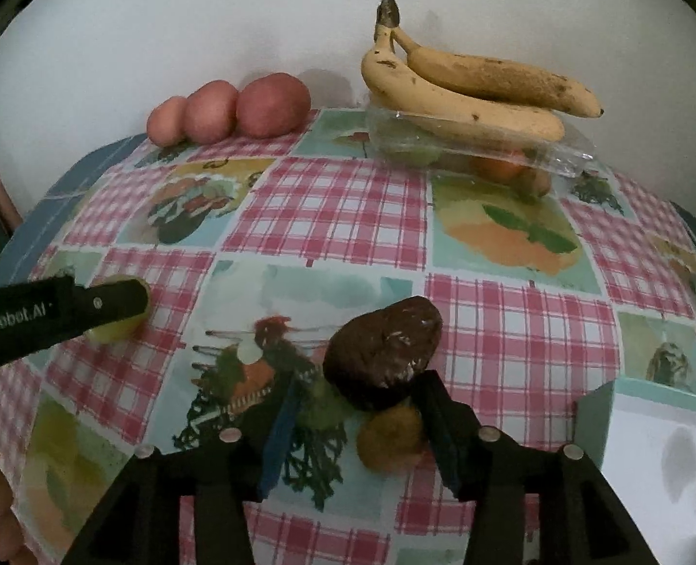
camera-to-dark brown fruit at pixel column 384, row 353 distance: 10.5 centimetres
range to the spot at pixel column 504, row 193: 20.2 centimetres
lens-to-small brown-yellow fruit at pixel column 392, row 438 distance: 9.4 centimetres
the green fruit at pixel column 115, row 331 camera range: 11.8 centimetres
camera depth of the spot at pixel column 140, row 435: 11.0 centimetres
